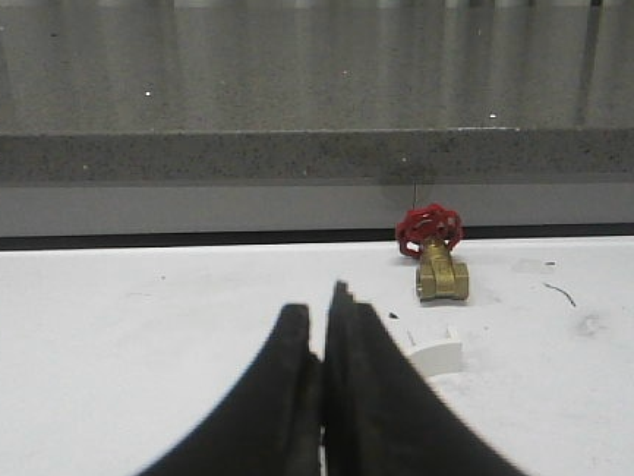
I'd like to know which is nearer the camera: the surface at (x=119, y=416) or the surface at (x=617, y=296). surface at (x=119, y=416)
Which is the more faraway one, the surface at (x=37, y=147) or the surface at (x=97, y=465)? surface at (x=37, y=147)
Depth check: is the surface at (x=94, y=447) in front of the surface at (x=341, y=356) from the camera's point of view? No.
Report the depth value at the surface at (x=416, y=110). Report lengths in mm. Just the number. 601
